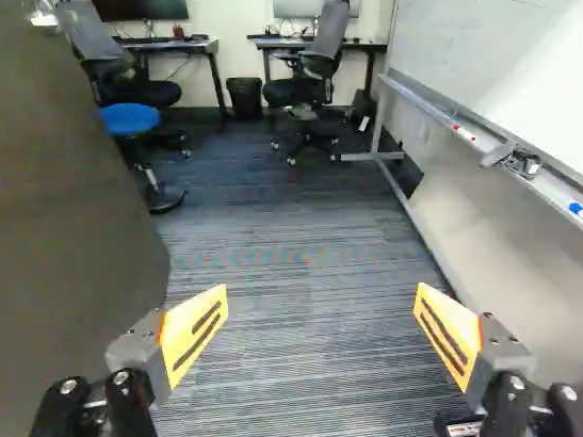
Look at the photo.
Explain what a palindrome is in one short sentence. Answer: A palindrome is a word or phrase that reads the same forwards and backwards.
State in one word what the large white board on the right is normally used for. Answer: Writing
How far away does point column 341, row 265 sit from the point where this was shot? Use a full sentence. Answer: Along the camera's viewing axis, point column 341, row 265 is 129 cm out.
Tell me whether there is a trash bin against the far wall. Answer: Yes, there is.
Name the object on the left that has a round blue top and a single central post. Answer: A stool
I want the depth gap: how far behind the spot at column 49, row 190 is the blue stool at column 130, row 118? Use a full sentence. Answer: The distance from the camera to the blue stool at column 130, row 118 minus the distance to the spot at column 49, row 190 comes out to 79 cm.
